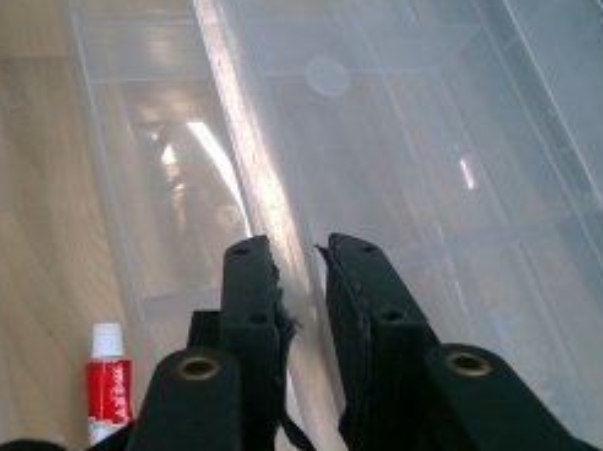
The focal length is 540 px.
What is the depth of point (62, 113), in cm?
30.0
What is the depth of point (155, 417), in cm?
6.2
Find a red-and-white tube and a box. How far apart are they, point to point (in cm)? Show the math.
Red-and-white tube: at (109, 371), depth ≈ 23.5 cm
Box: at (126, 133), depth ≈ 30.5 cm
Gap in the image plane ≈ 12.0 cm
Depth gap = 30.5 - 23.5 = 7.0 cm
Straight-line distance = √(gap in the image plane² + depth gap²) = √(12.0² + 7.0²) = 13.9 cm
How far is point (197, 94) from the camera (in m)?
0.33
